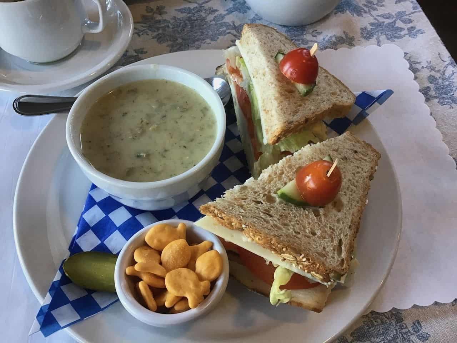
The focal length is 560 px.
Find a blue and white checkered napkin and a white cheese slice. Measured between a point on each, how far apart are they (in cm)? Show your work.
Blue and white checkered napkin: at (126, 221), depth ≈ 34.9 cm
White cheese slice: at (250, 245), depth ≈ 31.8 cm
Gap in the image plane ≈ 7.6 cm
Depth gap = 34.9 - 31.8 = 3.1 cm
Straight-line distance = √(gap in the image plane² + depth gap²) = √(7.6² + 3.1²) = 8.2 cm
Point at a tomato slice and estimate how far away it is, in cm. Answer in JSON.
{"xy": [244, 106], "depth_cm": 41.4}
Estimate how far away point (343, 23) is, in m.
0.52
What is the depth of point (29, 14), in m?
0.40
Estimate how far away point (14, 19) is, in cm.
39.7
